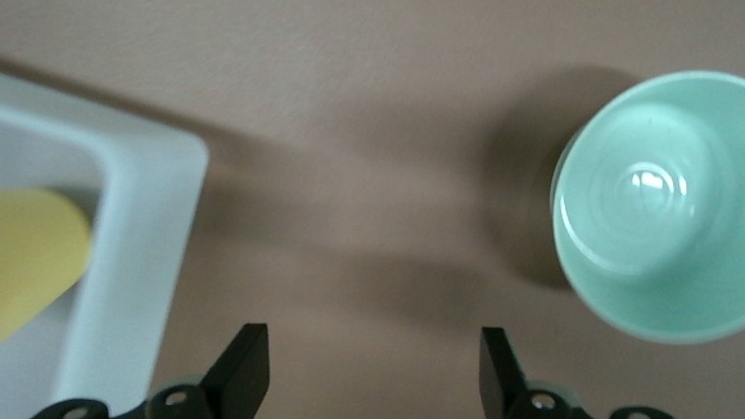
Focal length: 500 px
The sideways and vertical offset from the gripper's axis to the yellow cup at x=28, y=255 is 15.2 cm to the left and 2.4 cm up.
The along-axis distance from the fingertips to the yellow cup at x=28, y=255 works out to 5.0 cm.
